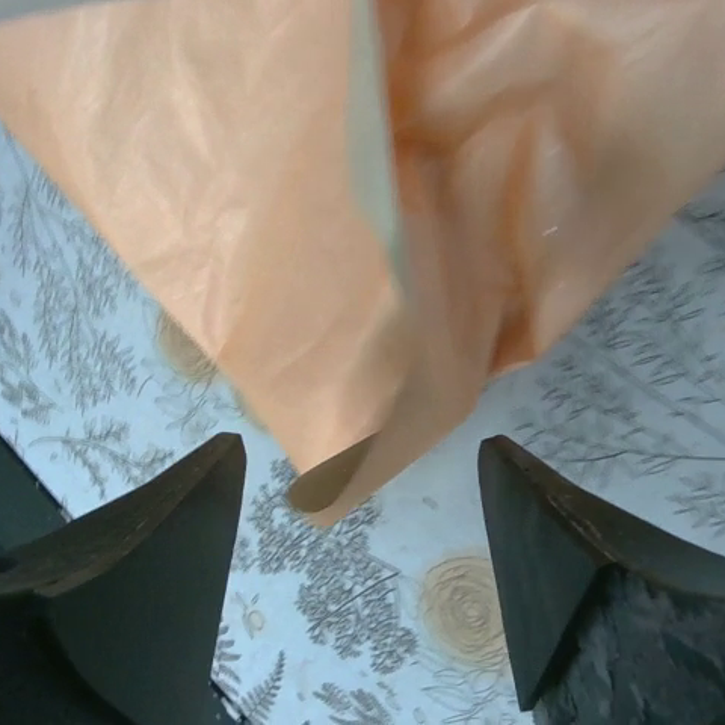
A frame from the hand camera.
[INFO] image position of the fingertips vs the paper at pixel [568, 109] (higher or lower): lower
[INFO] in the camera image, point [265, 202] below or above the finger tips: above
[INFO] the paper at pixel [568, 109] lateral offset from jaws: right: 5.1 cm
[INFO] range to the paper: 16.0 cm
